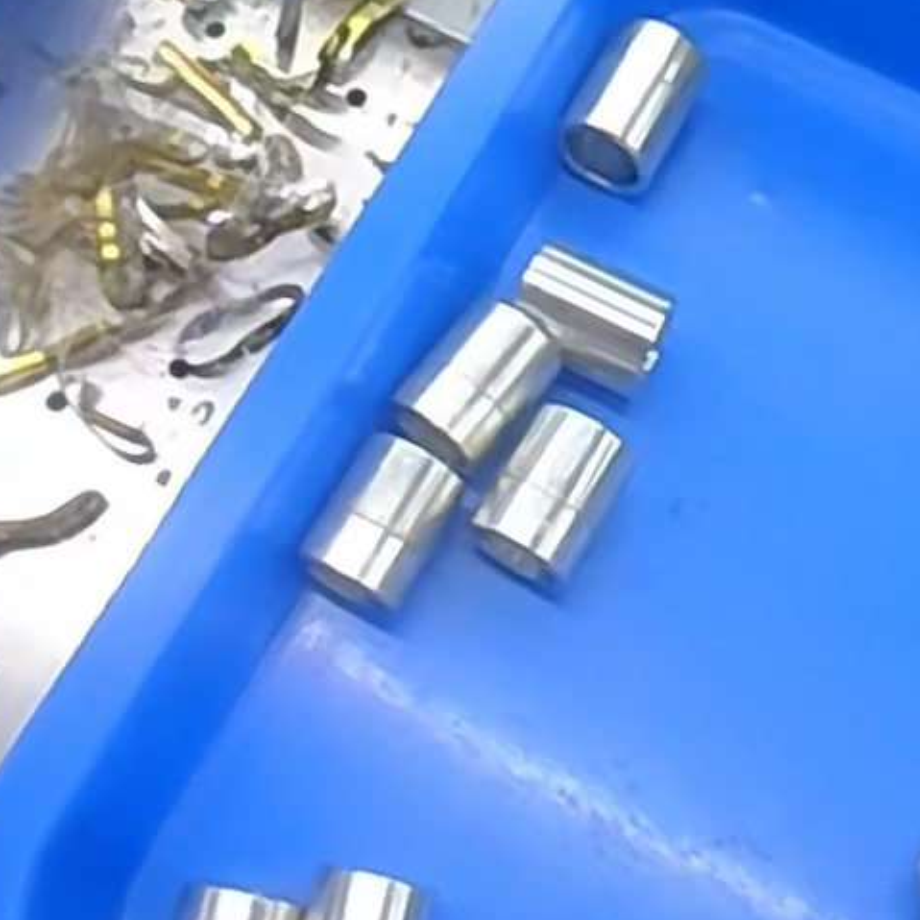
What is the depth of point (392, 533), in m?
0.278
